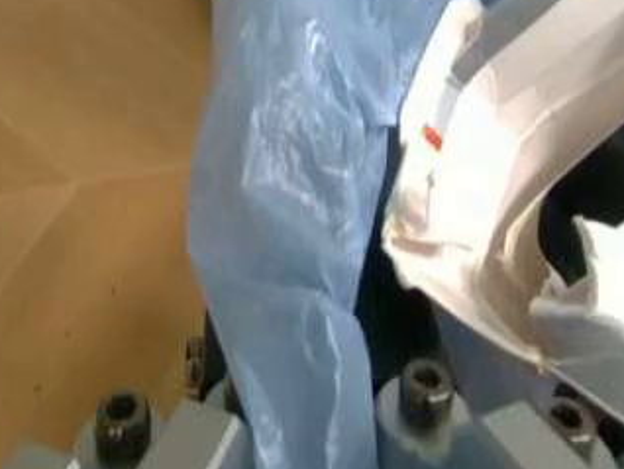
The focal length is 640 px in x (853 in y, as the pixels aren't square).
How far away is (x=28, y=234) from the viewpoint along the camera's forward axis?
0.500 m

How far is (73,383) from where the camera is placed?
0.455m

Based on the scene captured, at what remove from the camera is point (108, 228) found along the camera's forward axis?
51.2cm

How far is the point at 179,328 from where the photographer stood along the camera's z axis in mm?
485

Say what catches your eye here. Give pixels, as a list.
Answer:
- crinkly light-blue bag (303, 203)

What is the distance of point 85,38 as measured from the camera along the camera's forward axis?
59.4 cm

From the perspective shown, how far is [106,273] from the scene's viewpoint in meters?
0.496

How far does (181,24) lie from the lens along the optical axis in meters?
0.617
